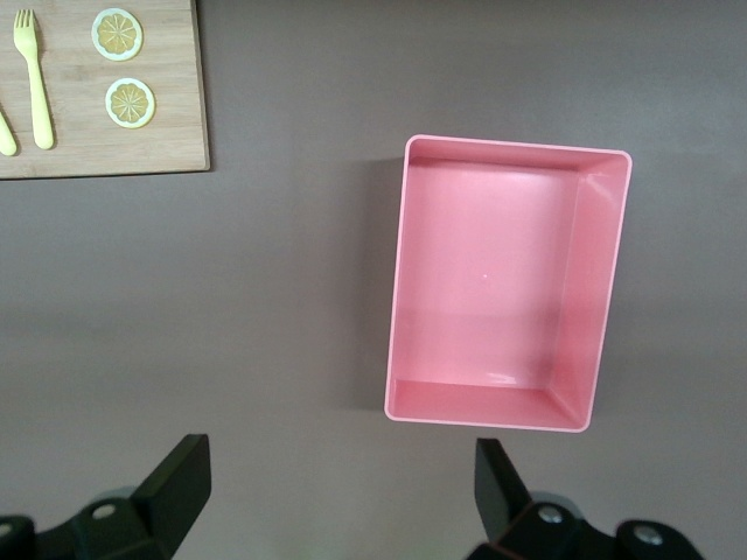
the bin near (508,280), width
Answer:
254 millimeters
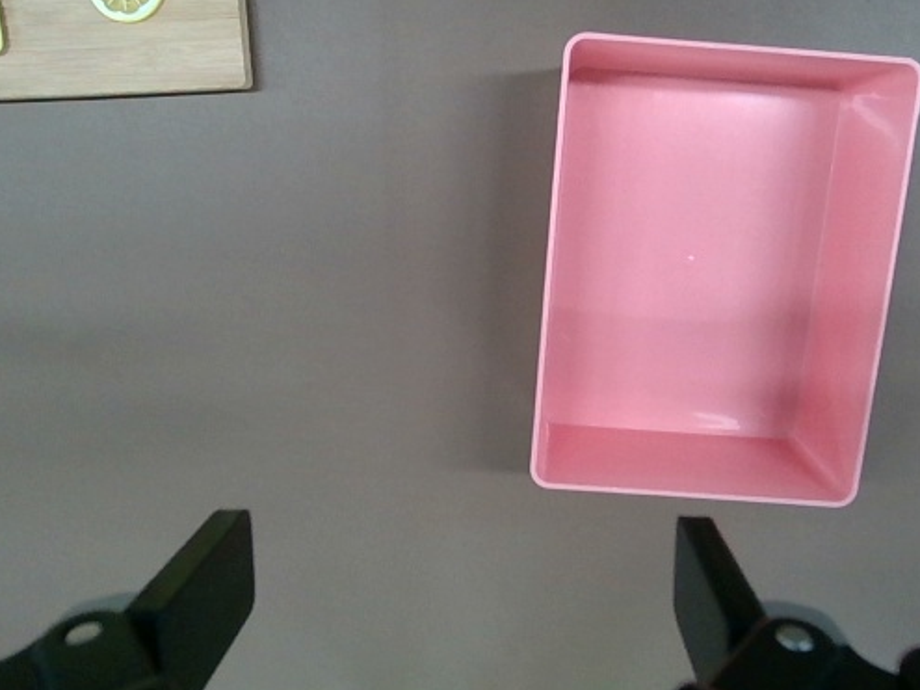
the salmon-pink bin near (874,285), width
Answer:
254 millimeters
